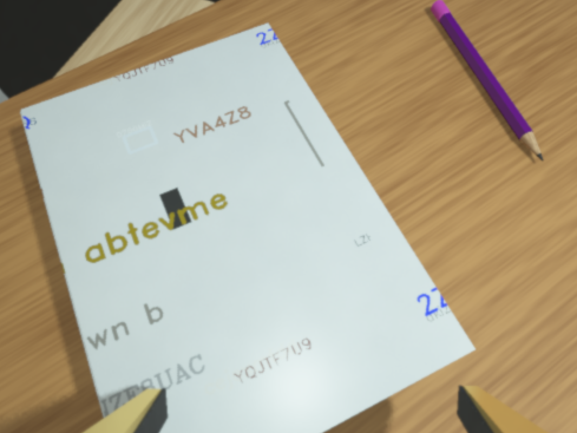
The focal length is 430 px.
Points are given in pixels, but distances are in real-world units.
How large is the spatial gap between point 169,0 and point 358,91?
0.149 m

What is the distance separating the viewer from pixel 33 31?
1646 mm

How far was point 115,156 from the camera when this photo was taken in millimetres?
214

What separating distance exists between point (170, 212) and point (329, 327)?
0.289 feet

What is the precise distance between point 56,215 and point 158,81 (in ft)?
0.281

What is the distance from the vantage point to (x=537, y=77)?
0.258 m

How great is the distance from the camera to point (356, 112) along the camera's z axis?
254 mm

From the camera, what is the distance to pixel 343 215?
0.628ft

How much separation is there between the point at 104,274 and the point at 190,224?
41mm

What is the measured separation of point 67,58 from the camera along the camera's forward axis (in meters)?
1.575

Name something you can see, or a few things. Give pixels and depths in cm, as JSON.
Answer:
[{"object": "pencil", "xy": [486, 78], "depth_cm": 25.0}, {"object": "book", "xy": [229, 262], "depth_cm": 18.5}]

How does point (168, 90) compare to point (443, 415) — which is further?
point (168, 90)

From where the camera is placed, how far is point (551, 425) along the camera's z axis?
0.562 feet

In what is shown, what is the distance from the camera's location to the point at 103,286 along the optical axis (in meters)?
0.183

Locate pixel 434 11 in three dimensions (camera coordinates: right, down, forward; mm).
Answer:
(95, -132, 280)

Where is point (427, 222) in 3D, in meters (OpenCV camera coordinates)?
(0.072, 0.003, 0.218)
